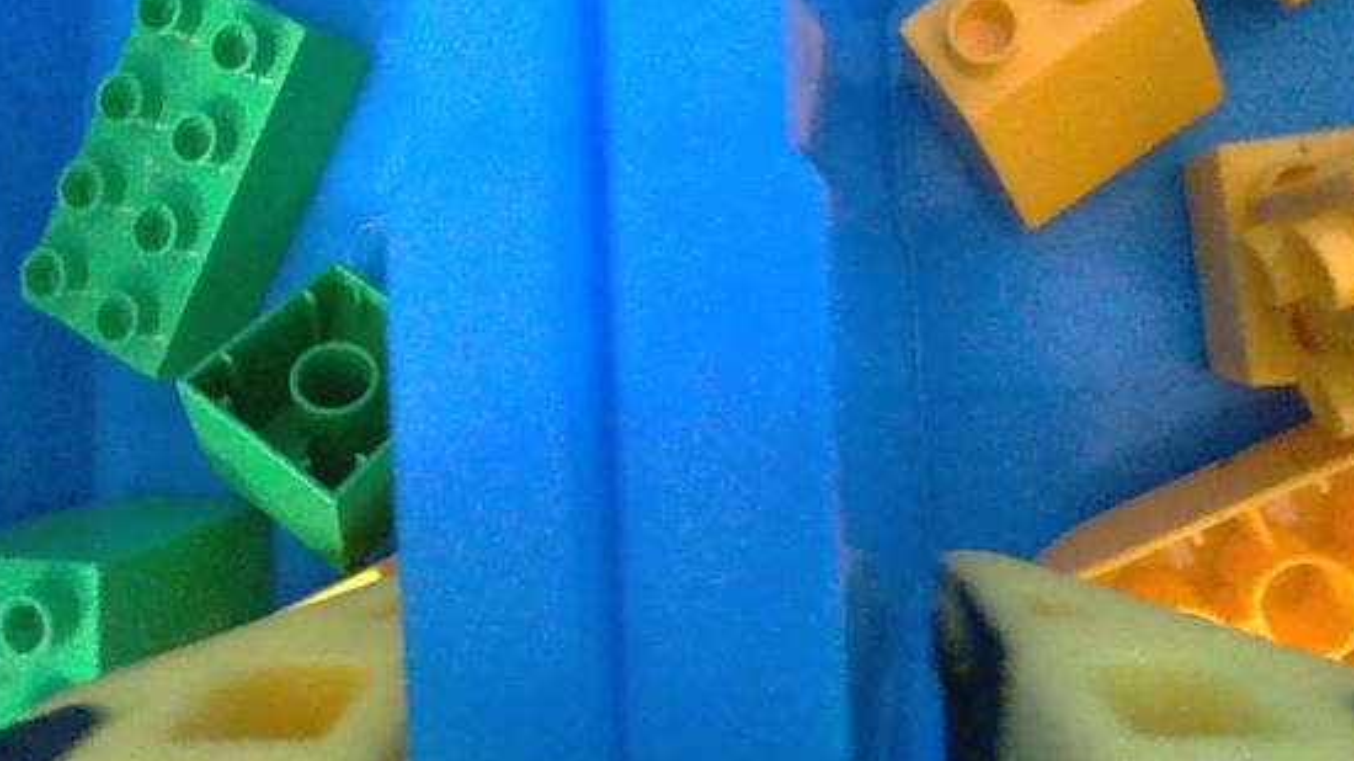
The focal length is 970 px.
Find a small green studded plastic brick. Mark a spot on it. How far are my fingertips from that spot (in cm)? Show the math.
Where the fingertips would meet: pixel (725, 602), depth ≈ 9.3 cm
Small green studded plastic brick: pixel (225, 97), depth ≈ 15.7 cm
Ahead = object depth - fingertip depth = 15.7 - 9.3 = 6.4 cm
Right of the fingertips ≈ -8.1 cm
Down from the fingertips ≈ -5.8 cm
Total distance = √(ahead² + right² + down²) = √(6.4² + (-8.1)² + (-5.8)²) = 11.8 cm
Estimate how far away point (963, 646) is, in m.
0.084
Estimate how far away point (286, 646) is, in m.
0.071
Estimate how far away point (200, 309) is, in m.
0.158
